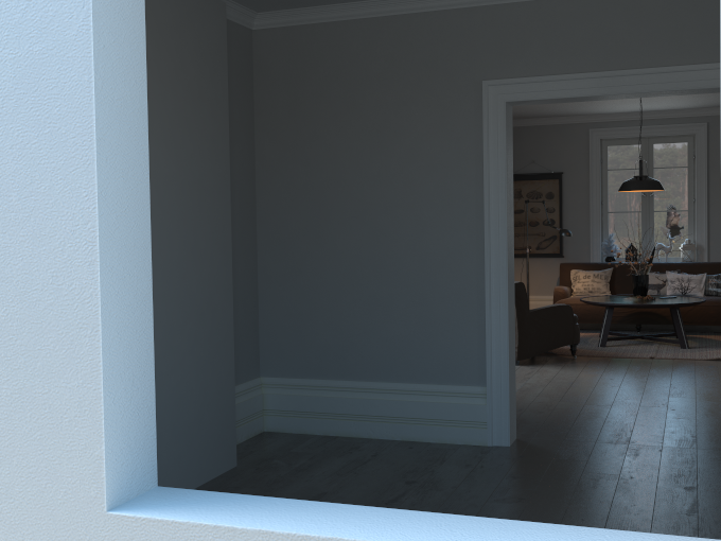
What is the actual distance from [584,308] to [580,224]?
168 centimetres

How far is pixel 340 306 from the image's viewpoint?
605 centimetres

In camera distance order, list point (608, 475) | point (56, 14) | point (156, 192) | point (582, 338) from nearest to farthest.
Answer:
1. point (56, 14)
2. point (156, 192)
3. point (608, 475)
4. point (582, 338)

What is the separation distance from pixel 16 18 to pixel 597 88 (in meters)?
4.11

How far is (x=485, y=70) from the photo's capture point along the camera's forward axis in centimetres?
567

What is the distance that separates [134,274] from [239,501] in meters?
0.54

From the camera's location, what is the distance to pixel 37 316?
1961 mm

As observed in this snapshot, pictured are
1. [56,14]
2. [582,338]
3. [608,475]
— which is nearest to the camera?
[56,14]

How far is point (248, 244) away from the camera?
20.0 ft

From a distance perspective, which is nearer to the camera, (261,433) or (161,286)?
(161,286)

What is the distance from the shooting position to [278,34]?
20.0 feet

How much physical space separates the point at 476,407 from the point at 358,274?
1.11 meters

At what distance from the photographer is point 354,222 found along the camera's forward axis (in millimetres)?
5988

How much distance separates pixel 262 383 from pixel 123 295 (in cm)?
430

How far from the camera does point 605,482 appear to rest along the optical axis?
16.1ft

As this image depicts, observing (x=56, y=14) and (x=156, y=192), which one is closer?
(x=56, y=14)

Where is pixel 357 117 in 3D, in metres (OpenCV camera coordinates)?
(-0.02, -0.97, 5.95)

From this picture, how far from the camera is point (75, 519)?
1955 mm

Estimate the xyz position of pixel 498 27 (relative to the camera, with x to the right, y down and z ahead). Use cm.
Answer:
(82, -145, 563)

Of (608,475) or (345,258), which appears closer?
(608,475)

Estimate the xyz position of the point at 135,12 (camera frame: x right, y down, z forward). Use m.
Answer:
(-0.49, -0.56, 2.03)

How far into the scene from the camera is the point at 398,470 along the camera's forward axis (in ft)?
17.0

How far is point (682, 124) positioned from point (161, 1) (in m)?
9.08
